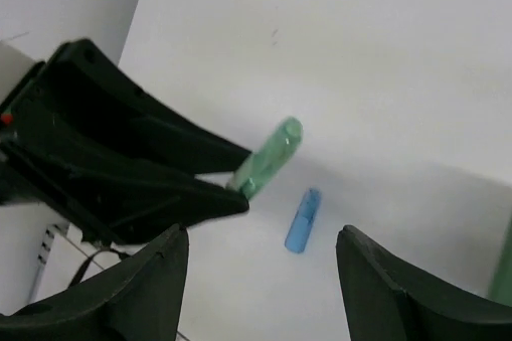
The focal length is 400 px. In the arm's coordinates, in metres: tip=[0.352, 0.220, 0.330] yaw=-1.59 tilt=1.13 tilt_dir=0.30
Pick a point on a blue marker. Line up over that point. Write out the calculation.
Blue marker: at (303, 218)
Where the gripper would land: (438, 238)
Error right in the image ≈ -0.159 m
Error up in the image ≈ 0.030 m
Image right, in the arm's axes = (cos(yaw), sin(yaw)) = (cos(-1.59), sin(-1.59)) = (-0.019, -1.000)
Image up, in the arm's axes = (-sin(yaw), cos(yaw)) = (1.000, -0.019)
Move = error right × image right + error up × image up = -0.159 × (-0.019, -1.000) + 0.030 × (1.000, -0.019) = (0.033, 0.158) m
Target = tip + move = (0.352, 0.220) + (0.033, 0.158) = (0.385, 0.378) m
Distance to move = √(0.033² + 0.158²) = 0.161 m
Lined up to begin with (within 0.02 m)? 0.161 ≥ 0.02, so no
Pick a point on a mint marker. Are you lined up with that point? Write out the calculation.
Mint marker: at (271, 158)
Where the gripper would land: (438, 238)
Error right in the image ≈ -0.024 m
Error up in the image ≈ 0.040 m
Image right, in the arm's axes = (cos(yaw), sin(yaw)) = (cos(-1.59), sin(-1.59)) = (-0.019, -1.000)
Image up, in the arm's axes = (-sin(yaw), cos(yaw)) = (1.000, -0.019)
Move = error right × image right + error up × image up = -0.024 × (-0.019, -1.000) + 0.040 × (1.000, -0.019) = (0.040, 0.023) m
Target = tip + move = (0.352, 0.220) + (0.040, 0.023) = (0.392, 0.243) m
Distance to move = √(0.040² + 0.023²) = 0.046 m
Lined up (within 0.02 m)? 0.046 ≥ 0.02, so no
